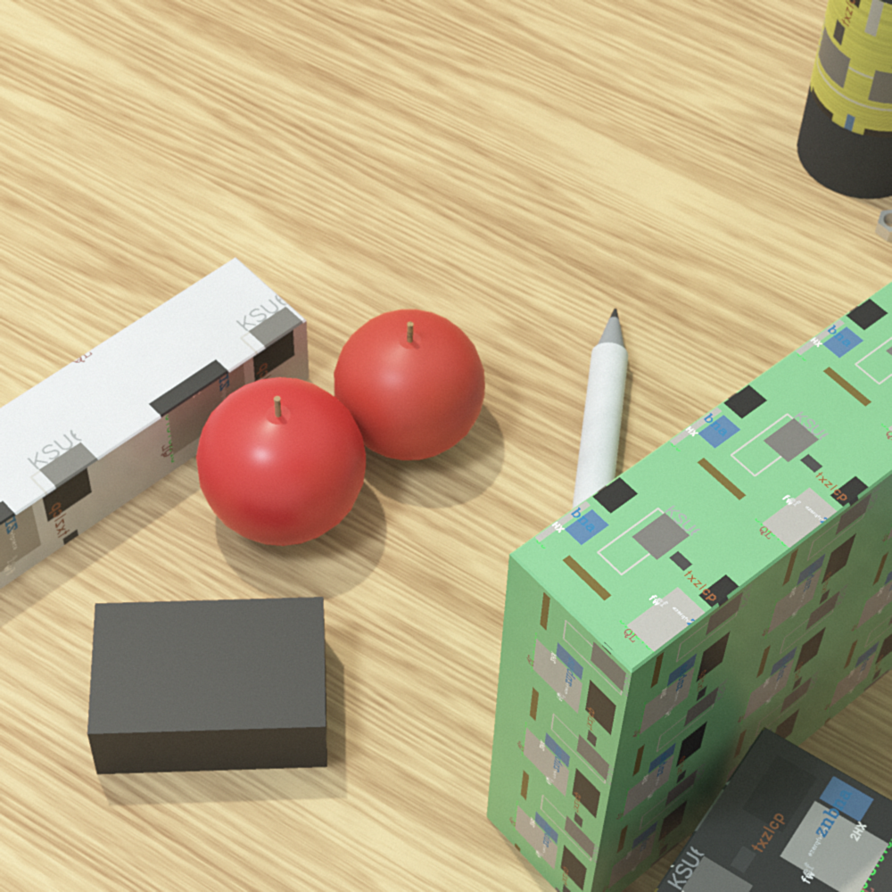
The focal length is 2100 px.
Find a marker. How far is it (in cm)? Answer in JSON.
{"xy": [602, 412], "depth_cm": 87.0}
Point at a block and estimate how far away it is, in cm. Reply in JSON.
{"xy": [208, 685], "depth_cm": 77.1}
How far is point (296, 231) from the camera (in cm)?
94.6
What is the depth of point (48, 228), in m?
0.944
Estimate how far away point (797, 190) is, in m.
0.968
